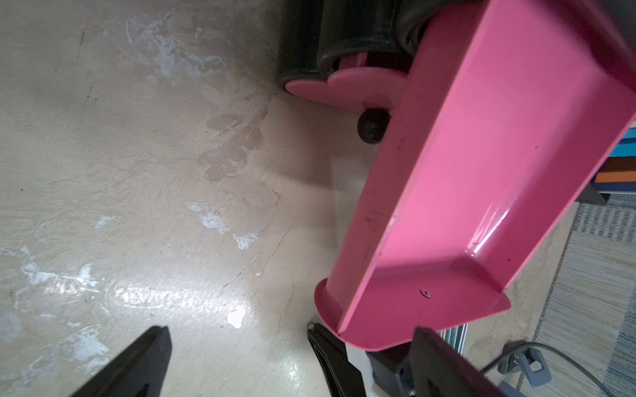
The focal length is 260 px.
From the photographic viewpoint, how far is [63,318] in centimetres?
15.9

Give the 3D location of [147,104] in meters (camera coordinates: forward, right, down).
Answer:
(0.165, -0.117, -0.061)

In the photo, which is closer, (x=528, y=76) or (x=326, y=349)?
(x=528, y=76)

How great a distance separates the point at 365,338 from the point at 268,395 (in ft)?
0.615

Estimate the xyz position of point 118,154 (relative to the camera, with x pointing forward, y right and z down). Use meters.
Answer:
(0.161, -0.135, -0.028)

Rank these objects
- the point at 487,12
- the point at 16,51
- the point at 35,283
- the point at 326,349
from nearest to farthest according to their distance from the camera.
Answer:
1. the point at 487,12
2. the point at 16,51
3. the point at 35,283
4. the point at 326,349

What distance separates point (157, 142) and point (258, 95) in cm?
8.3

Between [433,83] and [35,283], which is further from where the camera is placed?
[35,283]

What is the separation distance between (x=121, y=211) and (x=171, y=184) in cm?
3.6

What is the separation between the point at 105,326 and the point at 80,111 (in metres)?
0.141

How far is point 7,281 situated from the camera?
141 millimetres

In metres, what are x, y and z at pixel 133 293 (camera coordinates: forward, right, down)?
(0.179, -0.137, 0.066)

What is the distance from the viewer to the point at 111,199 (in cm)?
16.3

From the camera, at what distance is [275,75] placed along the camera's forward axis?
8.13 inches

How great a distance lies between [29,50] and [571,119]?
341 millimetres

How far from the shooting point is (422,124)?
10.1 cm

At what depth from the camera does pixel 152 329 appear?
0.281 feet

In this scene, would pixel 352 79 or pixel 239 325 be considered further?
pixel 239 325

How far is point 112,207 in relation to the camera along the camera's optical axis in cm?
16.4

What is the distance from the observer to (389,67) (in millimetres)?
126

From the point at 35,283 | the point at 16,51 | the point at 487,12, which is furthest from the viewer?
the point at 35,283

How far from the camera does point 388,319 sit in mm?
156

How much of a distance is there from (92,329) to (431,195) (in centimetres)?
24.8
